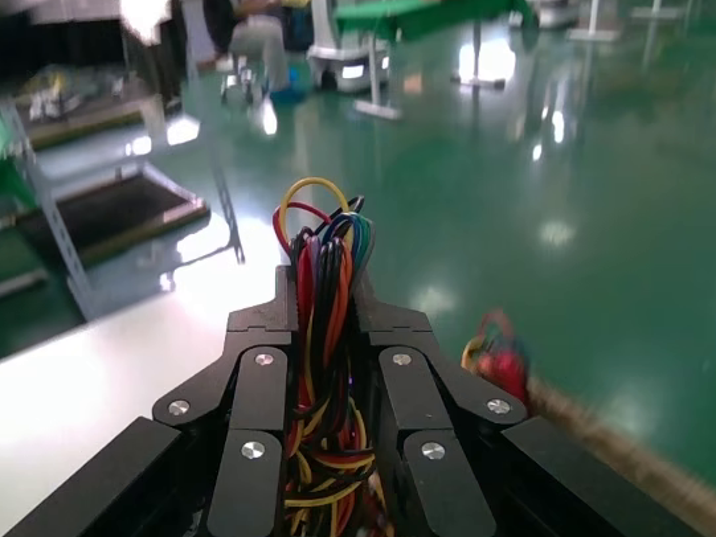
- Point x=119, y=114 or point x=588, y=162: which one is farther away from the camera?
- point x=588, y=162
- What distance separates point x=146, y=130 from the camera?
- ~5.5 ft
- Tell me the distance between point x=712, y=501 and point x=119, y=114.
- ~5.7 ft
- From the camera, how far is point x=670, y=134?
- ~10.4 ft
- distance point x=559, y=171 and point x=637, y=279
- ~3.1 ft
